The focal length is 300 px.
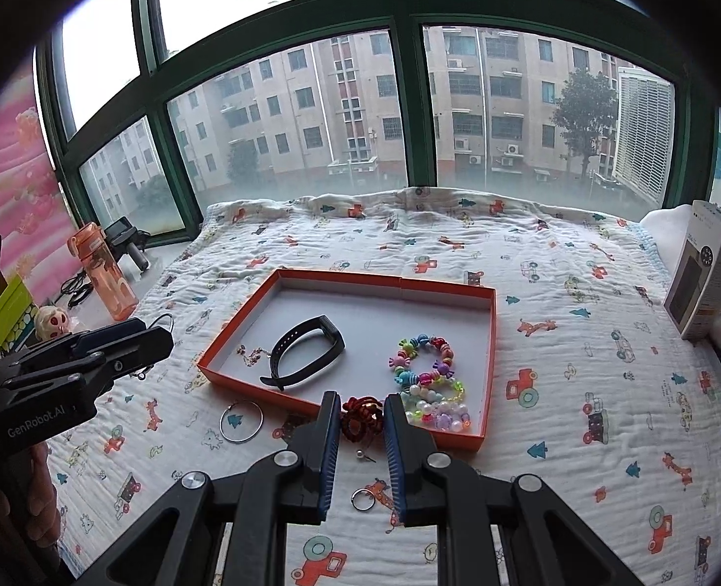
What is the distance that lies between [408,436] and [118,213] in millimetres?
1205

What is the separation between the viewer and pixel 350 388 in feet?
0.941

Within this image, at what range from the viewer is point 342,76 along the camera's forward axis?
47.8cm

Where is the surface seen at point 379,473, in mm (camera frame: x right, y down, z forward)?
(16, 144, 213)

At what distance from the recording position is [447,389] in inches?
10.46

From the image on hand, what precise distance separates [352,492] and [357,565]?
0.063 m

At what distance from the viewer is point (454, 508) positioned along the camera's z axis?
5.6 cm

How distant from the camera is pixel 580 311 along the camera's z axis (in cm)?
31.6

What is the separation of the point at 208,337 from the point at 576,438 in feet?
1.482

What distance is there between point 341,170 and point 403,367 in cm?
47.0

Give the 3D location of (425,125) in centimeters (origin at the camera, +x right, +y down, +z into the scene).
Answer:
(11.7, -30.7, 48.3)

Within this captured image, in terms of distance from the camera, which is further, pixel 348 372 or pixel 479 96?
pixel 479 96

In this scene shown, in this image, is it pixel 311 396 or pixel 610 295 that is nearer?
pixel 311 396

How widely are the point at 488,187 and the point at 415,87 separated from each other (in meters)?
0.245

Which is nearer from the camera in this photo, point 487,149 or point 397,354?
point 397,354

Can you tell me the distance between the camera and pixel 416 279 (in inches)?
14.38

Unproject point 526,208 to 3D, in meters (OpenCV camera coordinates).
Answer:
(0.323, -0.172, 0.515)

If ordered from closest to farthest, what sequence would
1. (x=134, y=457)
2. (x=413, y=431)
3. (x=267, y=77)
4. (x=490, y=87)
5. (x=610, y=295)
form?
(x=413, y=431)
(x=134, y=457)
(x=610, y=295)
(x=490, y=87)
(x=267, y=77)

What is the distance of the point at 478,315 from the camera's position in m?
0.338

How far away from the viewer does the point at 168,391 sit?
0.310 meters

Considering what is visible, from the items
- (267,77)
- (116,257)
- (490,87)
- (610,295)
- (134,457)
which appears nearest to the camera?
(134,457)

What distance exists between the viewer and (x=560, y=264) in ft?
1.271

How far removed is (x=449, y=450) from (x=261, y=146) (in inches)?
26.58
